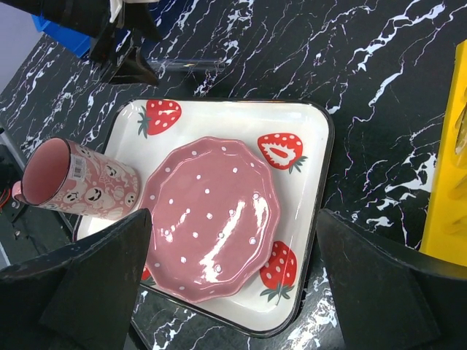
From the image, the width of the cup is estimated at 8.4cm.
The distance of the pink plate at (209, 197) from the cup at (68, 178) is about 16.1cm.
